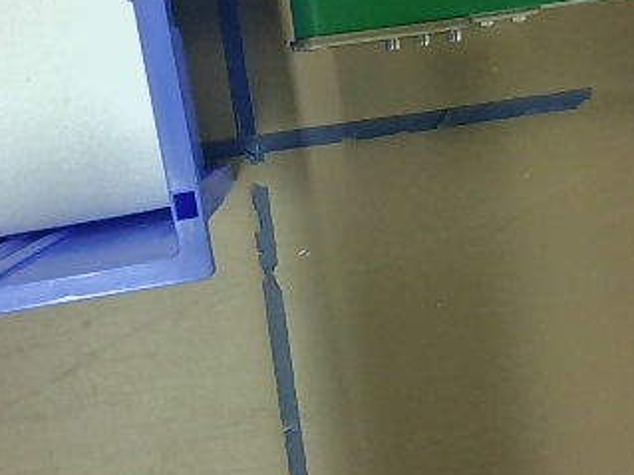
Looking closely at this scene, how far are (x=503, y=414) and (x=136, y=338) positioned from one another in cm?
20.6

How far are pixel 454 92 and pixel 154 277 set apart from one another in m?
0.208

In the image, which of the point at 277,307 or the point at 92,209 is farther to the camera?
the point at 277,307

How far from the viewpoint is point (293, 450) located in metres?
0.515

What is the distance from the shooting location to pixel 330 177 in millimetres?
492

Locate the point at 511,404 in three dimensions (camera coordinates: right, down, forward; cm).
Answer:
(10.8, 9.2, 51.0)

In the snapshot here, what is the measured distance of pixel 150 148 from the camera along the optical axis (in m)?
0.455

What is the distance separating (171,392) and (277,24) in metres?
0.207

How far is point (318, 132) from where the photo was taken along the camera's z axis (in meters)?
0.488

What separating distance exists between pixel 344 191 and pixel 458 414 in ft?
0.454

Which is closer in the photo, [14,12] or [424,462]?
[14,12]

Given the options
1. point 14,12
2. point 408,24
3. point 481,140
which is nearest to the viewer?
point 408,24

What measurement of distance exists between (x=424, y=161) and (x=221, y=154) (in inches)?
4.27

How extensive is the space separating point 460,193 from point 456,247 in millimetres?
29

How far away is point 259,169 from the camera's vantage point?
0.491 metres

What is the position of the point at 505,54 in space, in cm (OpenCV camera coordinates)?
(10.0, -9.7, 48.0)

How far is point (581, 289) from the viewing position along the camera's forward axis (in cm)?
50.0

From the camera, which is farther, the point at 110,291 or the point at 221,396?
the point at 221,396

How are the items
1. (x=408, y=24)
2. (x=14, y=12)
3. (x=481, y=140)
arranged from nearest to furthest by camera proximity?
(x=408, y=24)
(x=14, y=12)
(x=481, y=140)

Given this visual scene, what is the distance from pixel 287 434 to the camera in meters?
0.514

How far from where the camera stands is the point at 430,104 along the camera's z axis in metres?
0.485

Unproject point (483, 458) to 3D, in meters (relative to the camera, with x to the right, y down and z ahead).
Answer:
(0.093, 0.122, 0.515)

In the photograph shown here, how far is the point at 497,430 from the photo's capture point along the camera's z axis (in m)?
0.512
